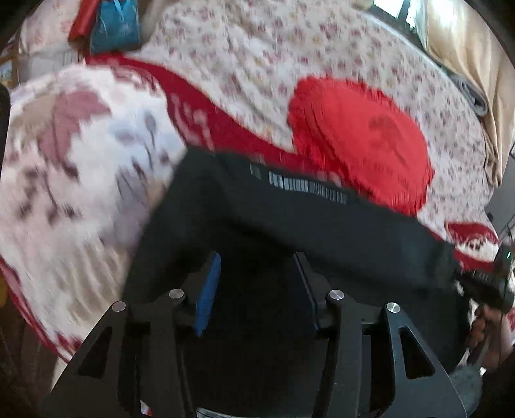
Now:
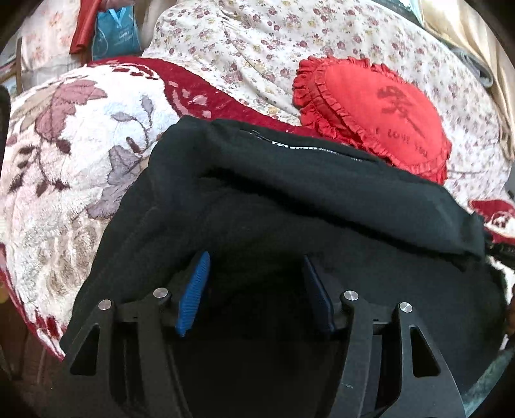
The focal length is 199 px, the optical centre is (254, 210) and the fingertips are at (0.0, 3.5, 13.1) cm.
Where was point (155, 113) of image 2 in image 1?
[158, 134]
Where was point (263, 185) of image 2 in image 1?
[260, 231]
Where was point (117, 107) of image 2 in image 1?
[121, 126]
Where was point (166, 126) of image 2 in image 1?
[169, 149]
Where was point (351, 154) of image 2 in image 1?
[338, 193]
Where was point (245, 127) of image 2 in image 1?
[246, 163]
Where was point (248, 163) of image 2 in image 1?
[249, 208]
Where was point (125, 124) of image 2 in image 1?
[130, 146]
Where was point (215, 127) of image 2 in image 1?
[220, 165]
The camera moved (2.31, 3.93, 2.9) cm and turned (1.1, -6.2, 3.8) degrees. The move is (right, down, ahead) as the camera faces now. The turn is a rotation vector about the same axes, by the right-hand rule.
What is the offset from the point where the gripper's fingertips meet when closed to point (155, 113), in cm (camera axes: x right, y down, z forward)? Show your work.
In image 1: (158, 134)
Lens distortion: too large to triangulate
Depth ~ 22.7 cm
Right of the camera ~ -13.8 cm
Down from the camera ~ -13.4 cm
From the fingertips = (right, down, depth) - fingertips = (-13.8, -13.4, 22.7) - (0.0, 3.5, 13.1) = (-13.8, -16.9, 9.6) cm
Between the fingers? no
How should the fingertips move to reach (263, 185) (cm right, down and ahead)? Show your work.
In image 1: (260, 231)
Lens distortion: small
Without the rotation = (260, 231) rotated by (-1.1, 6.2, -3.8) degrees = (283, 234)
Shift in y = 234 - 185 = 49 px
Pixels from centre = 234 - 210 = 24 px
Depth = (focal length * move down - pixels from centre * move ahead) / shift = (199 * 3.93 - 24 * 2.9) / 49 = (782.07 - 69.6) / 49 = 712.47 / 49 = 14.5 cm
Right of the camera = (x - centre x) * depth / focal length = (263 - 254) * 14.5 / 199 = 0.7 cm
Down from the camera = (y - centre y) * depth / focal length = (185 - 210) * 14.5 / 199 = -1.8 cm
From the fingertips = (right, down, depth) - fingertips = (0.7, -1.8, 14.5) - (0.0, 3.5, 13.1) = (0.7, -5.3, 1.4) cm
Between the fingers? no
